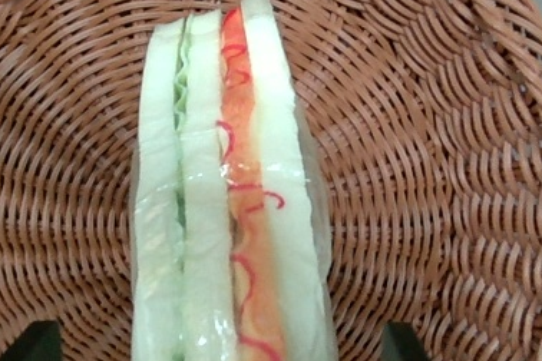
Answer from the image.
In the gripper frame, how far must I translate up or down so I'm aligned with the sandwich at (228, 249)?
[A] 31 mm up
[B] 31 mm down
Answer:
A
Estimate how far from the lens the sandwich at (228, 249) is.
[A] 142 mm
[B] 277 mm
Answer:
A
Work out how far left or right the sandwich at (228, 249) is from the claw. Use millimeters.
Answer:
2 mm to the right
